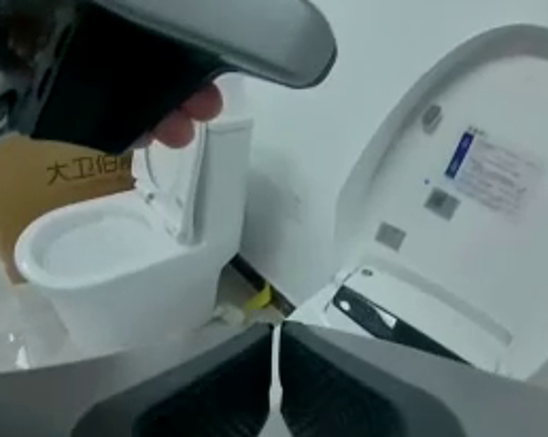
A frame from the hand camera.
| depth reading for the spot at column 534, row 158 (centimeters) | 41 |
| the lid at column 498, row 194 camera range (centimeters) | 45 |
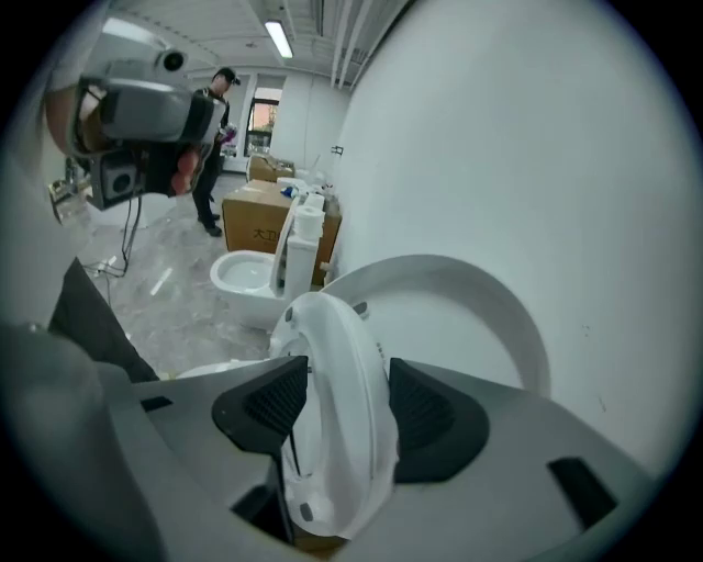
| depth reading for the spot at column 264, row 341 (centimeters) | 97 |
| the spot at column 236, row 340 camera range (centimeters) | 91 |
